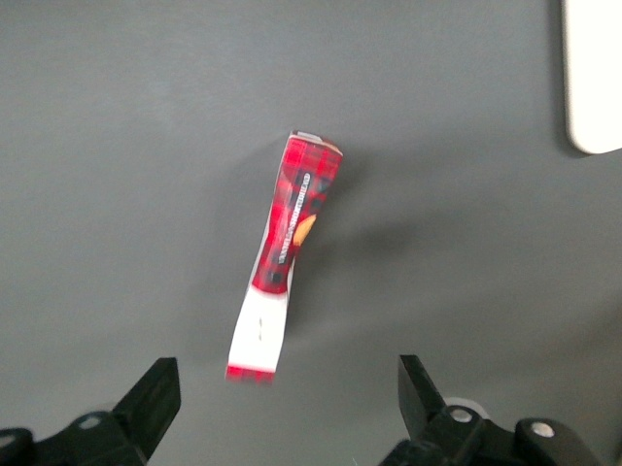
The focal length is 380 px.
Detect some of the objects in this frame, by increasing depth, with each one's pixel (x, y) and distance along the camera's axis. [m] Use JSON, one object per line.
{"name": "red plaid snack packet", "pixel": [310, 163], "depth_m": 0.266}
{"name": "white rectangular object", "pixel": [592, 28], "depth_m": 0.347}

